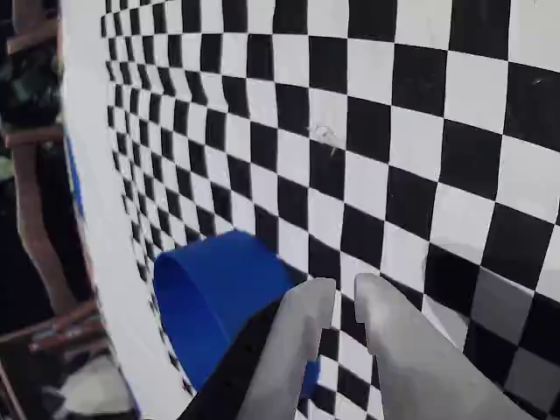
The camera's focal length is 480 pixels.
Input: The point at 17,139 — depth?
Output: 69 cm
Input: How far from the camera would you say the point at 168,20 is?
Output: 24 cm
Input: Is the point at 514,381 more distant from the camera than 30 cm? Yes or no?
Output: no
